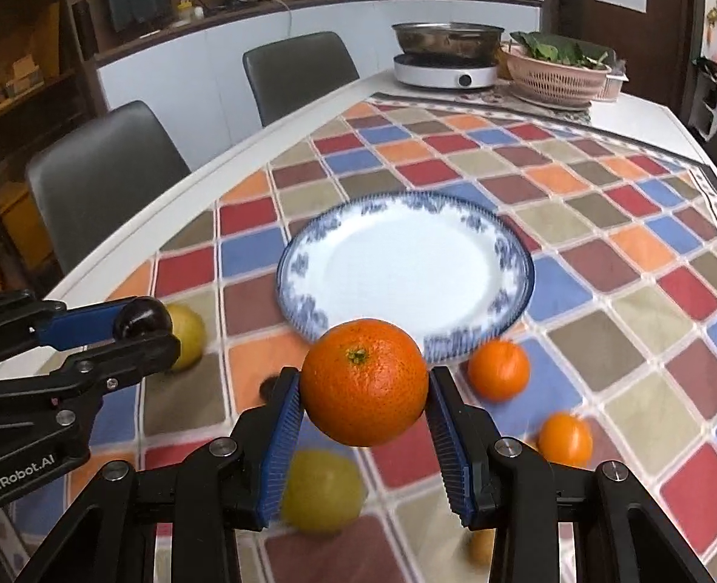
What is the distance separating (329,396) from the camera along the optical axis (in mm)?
101

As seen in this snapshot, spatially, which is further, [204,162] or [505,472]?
[204,162]

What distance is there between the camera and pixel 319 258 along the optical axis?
1.095ft

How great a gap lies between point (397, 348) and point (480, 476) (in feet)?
0.15

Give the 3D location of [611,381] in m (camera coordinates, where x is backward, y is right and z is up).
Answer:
(-0.217, 0.180, -0.066)

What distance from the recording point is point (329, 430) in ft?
0.35

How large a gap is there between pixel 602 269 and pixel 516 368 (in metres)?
0.17

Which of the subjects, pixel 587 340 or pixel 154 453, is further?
pixel 587 340

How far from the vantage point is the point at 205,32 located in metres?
0.88

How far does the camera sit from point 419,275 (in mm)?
311

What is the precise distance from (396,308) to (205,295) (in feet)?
0.57

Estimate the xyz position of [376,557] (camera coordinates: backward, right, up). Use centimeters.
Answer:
(-16.3, 0.9, -14.2)

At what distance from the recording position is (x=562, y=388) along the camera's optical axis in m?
0.22

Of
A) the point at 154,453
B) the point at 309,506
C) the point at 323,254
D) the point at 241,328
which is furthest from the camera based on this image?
the point at 323,254

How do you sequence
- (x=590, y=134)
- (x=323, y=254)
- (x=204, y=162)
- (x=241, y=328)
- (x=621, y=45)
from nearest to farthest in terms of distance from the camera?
(x=241, y=328)
(x=323, y=254)
(x=590, y=134)
(x=204, y=162)
(x=621, y=45)

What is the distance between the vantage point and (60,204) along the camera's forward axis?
0.62 metres

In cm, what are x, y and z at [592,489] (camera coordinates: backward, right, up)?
(-6.2, 5.1, -4.4)

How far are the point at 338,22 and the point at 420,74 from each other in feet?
3.45

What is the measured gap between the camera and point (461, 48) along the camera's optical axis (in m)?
0.63

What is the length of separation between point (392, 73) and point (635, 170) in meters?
0.69

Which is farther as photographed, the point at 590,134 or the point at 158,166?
the point at 158,166

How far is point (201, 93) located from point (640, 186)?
1154mm

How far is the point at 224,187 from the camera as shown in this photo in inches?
18.67
